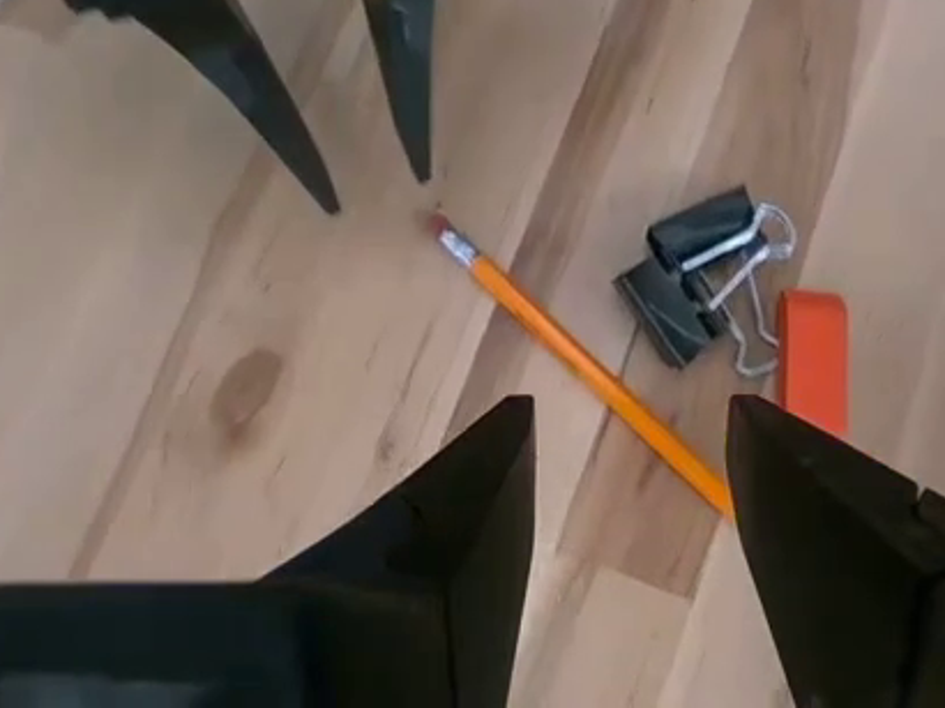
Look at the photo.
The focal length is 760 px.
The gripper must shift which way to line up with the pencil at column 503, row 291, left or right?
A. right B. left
B
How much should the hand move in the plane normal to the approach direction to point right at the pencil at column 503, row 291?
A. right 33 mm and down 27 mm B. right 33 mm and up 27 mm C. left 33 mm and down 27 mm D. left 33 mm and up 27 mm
C
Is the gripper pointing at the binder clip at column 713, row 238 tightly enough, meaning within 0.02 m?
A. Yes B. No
B
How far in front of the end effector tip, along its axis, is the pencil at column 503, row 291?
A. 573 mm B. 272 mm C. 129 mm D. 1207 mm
C
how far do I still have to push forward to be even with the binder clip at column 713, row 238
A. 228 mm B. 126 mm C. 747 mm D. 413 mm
B
